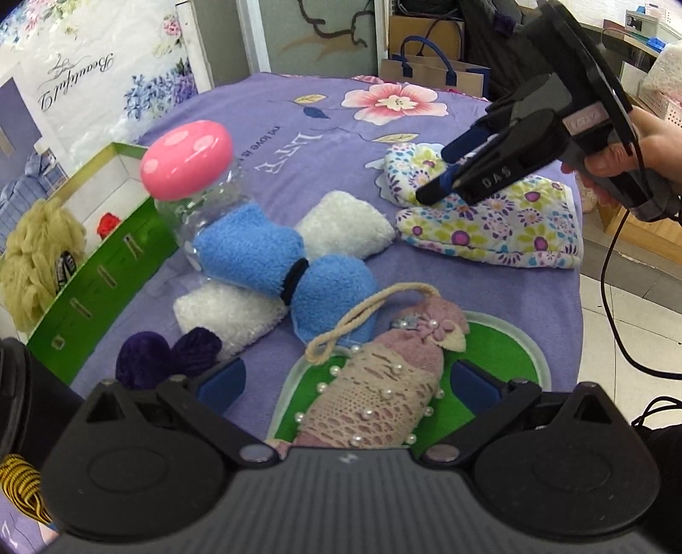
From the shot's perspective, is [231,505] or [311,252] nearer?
[231,505]

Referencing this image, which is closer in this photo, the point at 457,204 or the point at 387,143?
the point at 457,204

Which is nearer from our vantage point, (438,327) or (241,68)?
(438,327)

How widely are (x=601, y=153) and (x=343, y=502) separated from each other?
209 millimetres

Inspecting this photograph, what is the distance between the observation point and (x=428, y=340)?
0.163 meters

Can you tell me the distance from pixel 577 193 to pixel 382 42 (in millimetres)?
1183

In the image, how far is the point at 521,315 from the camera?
19.8 centimetres

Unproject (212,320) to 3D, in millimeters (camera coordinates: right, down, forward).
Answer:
(-89, 23, 188)

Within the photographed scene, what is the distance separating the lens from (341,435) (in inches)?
4.99

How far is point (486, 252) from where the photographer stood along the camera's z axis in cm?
21.7

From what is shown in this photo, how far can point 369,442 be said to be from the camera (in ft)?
0.414

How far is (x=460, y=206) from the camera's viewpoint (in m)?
0.236

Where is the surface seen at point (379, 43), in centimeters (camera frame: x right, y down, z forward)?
(11.3, -98.9, 102.9)

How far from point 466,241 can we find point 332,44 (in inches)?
37.37

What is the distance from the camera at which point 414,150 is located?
298 mm

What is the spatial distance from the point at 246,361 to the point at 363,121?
34.9cm

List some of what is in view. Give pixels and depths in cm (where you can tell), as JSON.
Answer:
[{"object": "mitt", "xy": [489, 222], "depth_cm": 22.5}, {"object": "green mat", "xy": [503, 362], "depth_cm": 16.6}, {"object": "pink lace sachet", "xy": [375, 391]}]

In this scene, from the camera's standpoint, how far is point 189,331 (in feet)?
0.566
